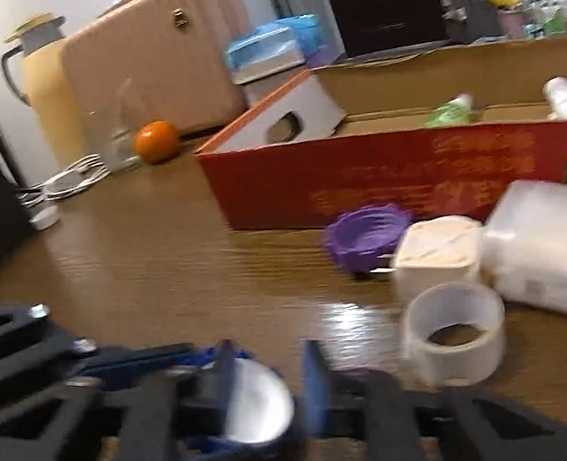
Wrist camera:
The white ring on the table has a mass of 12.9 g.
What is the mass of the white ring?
The white ring has a mass of 12.9 g.
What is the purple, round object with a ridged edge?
It is a purple plastic cap or lid.
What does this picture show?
A gripper reaches over a brown tabletop holding an open red cardboard box, a purple cap, a white ring, a small cream-coloured object and other household items.
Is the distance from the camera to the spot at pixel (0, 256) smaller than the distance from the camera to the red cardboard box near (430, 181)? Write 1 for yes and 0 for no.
0
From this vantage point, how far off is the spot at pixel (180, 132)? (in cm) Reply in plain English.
The estimated depth of the spot at pixel (180, 132) from the camera is 67.5 cm.
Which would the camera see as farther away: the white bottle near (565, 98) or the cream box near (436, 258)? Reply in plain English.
Of the two, the white bottle near (565, 98) and the cream box near (436, 258), the farther is the white bottle.
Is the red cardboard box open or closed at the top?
Open at the top
